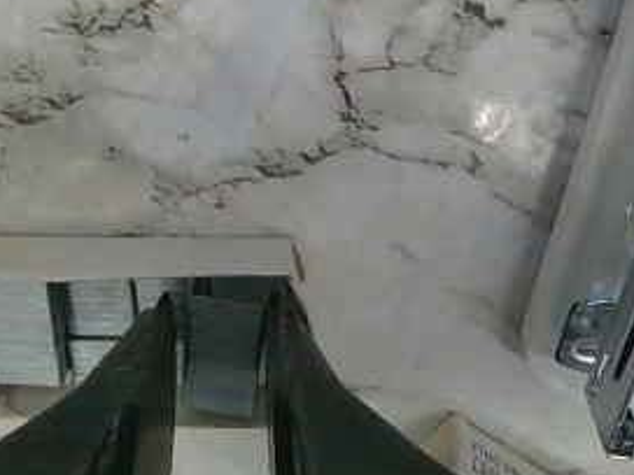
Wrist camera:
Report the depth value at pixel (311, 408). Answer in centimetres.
roughly 10.1 centimetres

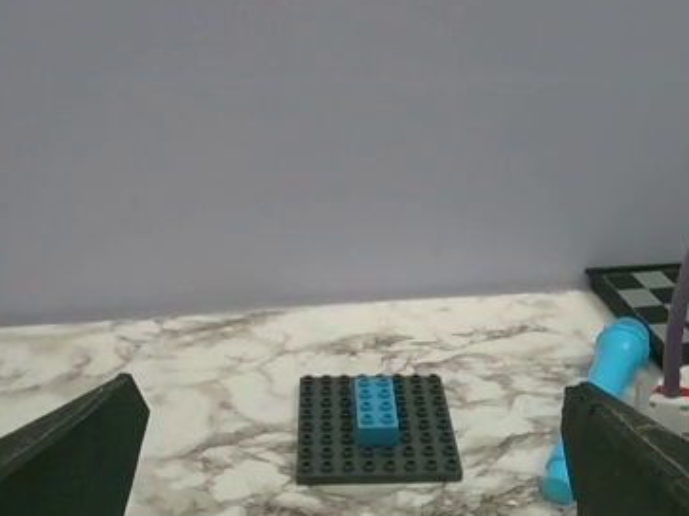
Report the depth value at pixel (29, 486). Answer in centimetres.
roughly 10.2 centimetres

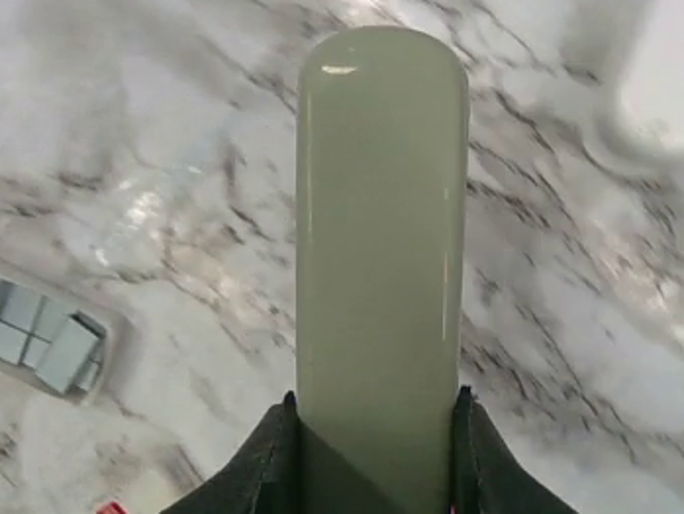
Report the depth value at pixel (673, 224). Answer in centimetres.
roughly 22.9 centimetres

